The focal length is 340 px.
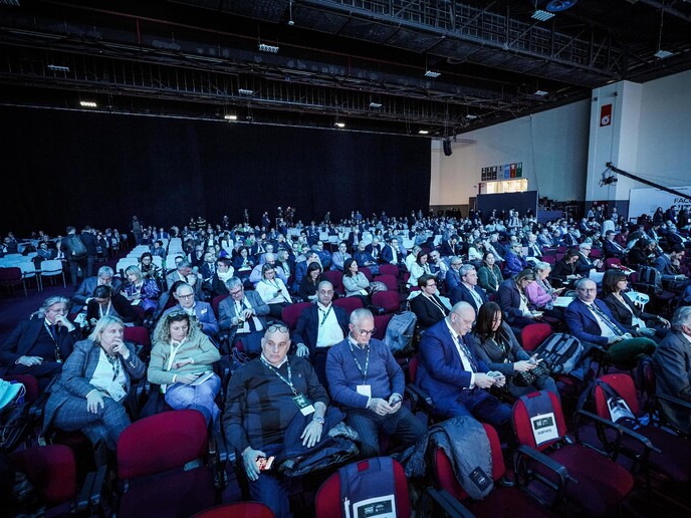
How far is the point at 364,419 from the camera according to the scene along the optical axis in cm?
226

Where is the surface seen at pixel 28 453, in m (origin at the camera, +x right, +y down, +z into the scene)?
(-1.56, 0.96, 1.75)

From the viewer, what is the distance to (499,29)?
1057cm

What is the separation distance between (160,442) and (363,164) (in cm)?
2108

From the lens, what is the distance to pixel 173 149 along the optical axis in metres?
17.4

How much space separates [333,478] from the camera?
5.00 ft

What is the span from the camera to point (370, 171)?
22.0 meters

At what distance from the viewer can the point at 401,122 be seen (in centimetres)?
2200

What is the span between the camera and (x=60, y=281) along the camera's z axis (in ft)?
33.0

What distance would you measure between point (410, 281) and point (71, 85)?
14.8 metres

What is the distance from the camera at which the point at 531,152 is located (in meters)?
19.5

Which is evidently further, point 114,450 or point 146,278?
point 146,278

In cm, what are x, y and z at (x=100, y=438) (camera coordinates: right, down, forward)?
(-154, 113, 222)

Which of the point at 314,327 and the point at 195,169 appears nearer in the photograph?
the point at 314,327

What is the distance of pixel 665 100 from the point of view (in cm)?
1419

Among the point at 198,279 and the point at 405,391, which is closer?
the point at 405,391

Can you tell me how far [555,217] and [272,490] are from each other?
737 inches

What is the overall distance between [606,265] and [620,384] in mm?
5474

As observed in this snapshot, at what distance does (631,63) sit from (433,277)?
55.2 feet

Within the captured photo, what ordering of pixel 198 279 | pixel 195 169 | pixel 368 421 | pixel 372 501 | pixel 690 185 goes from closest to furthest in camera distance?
pixel 372 501
pixel 368 421
pixel 198 279
pixel 690 185
pixel 195 169

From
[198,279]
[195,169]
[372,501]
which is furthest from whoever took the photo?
[195,169]

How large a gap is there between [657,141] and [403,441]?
63.7 ft

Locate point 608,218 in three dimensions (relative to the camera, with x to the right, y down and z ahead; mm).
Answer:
(11521, -1780, 14391)
